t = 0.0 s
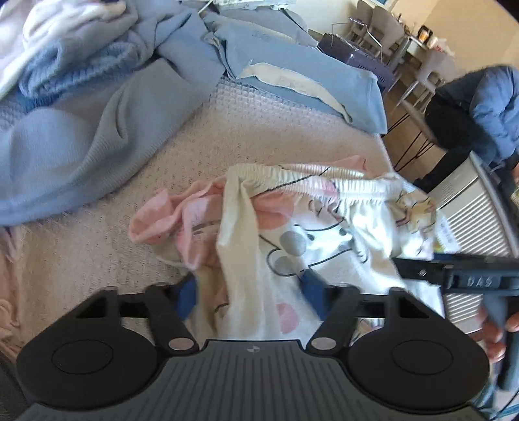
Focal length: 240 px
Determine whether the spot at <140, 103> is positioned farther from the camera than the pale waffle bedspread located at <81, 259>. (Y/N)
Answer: Y
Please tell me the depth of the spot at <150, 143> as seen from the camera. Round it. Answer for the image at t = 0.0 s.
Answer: ~0.18 m
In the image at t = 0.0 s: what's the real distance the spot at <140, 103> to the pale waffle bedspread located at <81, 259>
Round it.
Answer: ~0.13 m
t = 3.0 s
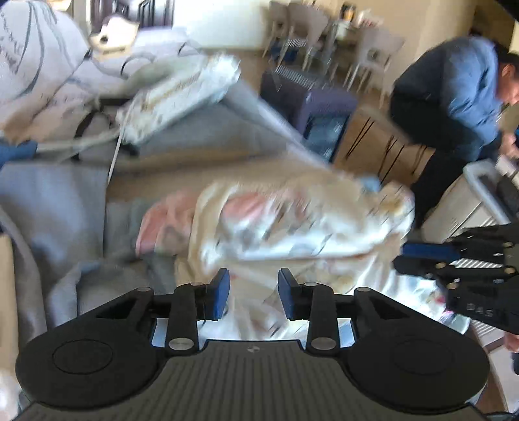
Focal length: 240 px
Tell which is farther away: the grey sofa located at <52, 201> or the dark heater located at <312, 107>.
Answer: the dark heater
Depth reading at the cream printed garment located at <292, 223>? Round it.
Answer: ~0.20 m
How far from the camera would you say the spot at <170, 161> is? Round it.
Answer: ~0.29 m
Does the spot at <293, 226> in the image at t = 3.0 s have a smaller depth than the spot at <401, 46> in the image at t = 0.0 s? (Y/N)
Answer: Y
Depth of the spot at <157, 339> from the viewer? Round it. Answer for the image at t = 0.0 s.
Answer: ~0.06 m
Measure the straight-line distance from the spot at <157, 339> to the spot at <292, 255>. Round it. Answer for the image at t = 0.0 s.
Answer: ~0.11 m
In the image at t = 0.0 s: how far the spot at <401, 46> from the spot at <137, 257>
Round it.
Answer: ~2.75 m
